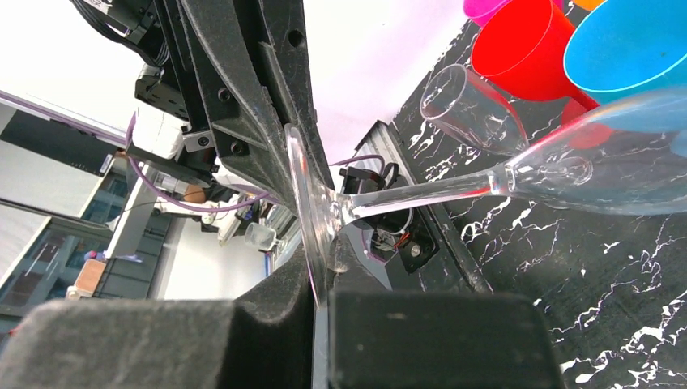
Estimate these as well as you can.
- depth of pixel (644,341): 29.7 cm
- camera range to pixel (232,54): 15.1 cm
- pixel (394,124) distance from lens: 77.8 cm
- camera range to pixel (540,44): 29.4 cm
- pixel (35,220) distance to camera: 269.0 cm
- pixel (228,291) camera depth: 271.9 cm
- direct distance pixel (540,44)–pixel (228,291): 278.1 cm
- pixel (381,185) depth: 56.8 cm
